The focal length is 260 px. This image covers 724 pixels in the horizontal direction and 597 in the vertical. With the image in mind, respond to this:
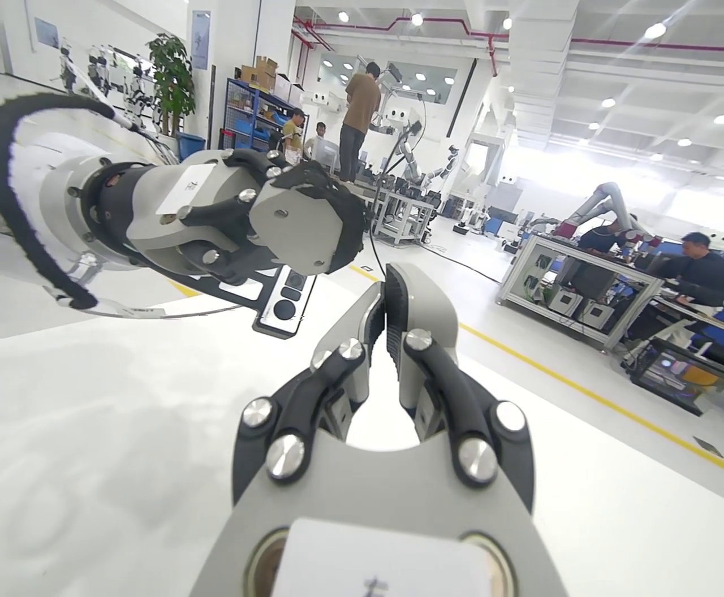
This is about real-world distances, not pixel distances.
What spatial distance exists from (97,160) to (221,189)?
8.8cm

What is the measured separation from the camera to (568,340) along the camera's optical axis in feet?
8.967

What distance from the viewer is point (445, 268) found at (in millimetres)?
3886

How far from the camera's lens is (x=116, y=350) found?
317 millimetres

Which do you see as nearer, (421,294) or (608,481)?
(421,294)

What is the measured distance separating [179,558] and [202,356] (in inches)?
8.53

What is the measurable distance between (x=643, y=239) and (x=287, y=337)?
4008 mm

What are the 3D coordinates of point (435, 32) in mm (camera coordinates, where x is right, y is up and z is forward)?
(1034, 4963, 5086)

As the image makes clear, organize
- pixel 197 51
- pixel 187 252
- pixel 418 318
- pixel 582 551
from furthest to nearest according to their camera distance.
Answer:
pixel 197 51, pixel 582 551, pixel 187 252, pixel 418 318

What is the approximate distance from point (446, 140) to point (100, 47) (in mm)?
6582

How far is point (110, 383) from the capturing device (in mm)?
279

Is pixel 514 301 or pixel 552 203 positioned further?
pixel 552 203

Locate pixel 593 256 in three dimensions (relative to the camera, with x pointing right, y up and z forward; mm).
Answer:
(2256, 238, 2713)

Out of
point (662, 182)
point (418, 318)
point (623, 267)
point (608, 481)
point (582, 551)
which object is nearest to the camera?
point (418, 318)

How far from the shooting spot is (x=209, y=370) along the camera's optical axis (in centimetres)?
33.2

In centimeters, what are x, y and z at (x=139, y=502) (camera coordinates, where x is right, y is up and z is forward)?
(-19.8, -18.1, 20.4)

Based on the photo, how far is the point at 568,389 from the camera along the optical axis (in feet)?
5.968

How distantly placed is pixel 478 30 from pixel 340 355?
21.186 ft

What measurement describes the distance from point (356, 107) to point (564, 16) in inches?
118.78

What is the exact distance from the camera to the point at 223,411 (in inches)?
11.43

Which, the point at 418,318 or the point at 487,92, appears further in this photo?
the point at 487,92

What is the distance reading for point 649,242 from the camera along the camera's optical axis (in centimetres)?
289.6

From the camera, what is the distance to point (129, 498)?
0.204 m
